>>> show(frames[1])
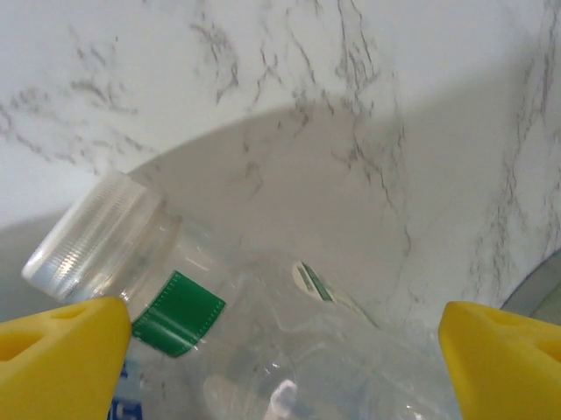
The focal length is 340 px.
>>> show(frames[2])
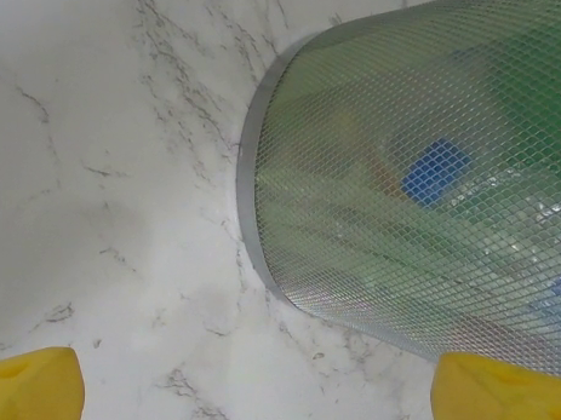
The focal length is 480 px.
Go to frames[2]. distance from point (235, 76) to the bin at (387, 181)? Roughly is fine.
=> 5 inches.
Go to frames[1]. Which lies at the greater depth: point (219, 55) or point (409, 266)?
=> Point (409, 266).
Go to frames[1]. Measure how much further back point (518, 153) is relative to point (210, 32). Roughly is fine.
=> 3 inches.
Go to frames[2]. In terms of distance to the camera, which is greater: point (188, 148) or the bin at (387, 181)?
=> Point (188, 148).
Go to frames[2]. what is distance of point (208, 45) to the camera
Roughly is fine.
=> 11 inches.
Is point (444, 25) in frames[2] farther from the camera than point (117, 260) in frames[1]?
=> Yes.
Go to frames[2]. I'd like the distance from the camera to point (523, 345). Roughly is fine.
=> 8 inches.
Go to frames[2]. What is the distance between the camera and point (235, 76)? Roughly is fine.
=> 11 inches.
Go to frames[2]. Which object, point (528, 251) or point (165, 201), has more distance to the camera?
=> Point (165, 201).
